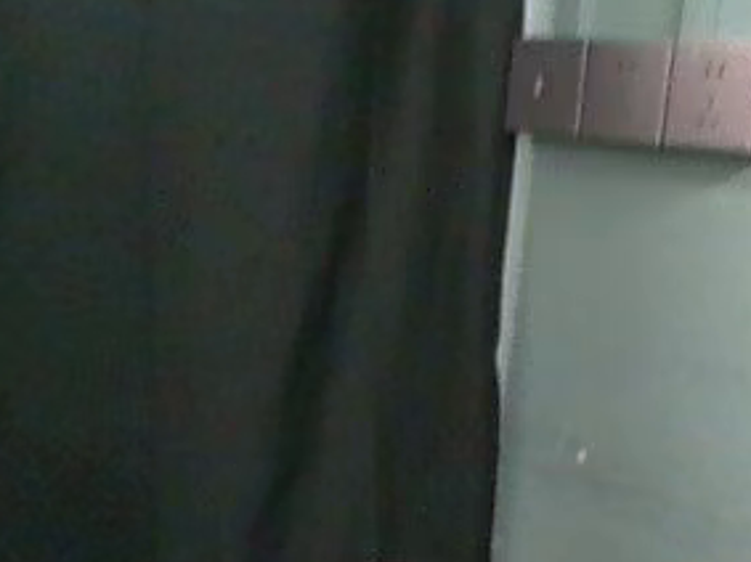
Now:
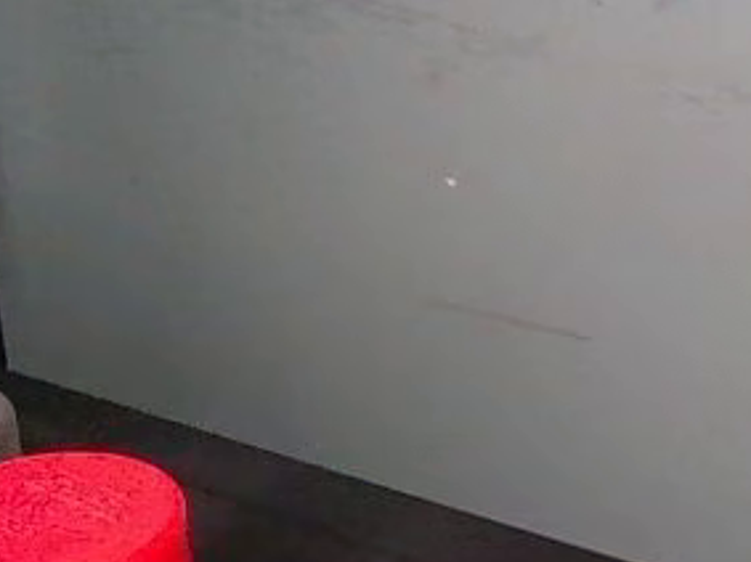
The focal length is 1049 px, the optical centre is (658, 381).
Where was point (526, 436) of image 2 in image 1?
out of view
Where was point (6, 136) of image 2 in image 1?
out of view
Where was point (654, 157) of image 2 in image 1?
out of view
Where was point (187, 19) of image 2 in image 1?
[676, 557]
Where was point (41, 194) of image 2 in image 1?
out of view
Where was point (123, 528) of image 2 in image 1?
out of view
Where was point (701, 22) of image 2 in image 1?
out of view
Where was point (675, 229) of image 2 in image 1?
out of view
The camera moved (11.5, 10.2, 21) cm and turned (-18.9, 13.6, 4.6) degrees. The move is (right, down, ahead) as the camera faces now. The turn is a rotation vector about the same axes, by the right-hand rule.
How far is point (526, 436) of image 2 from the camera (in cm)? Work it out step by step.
In image 1: out of view, so can't triangulate
Depth by eye: about 76.1 cm
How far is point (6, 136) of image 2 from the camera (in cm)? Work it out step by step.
In image 1: out of view, so can't triangulate
Depth by eye: about 79.2 cm
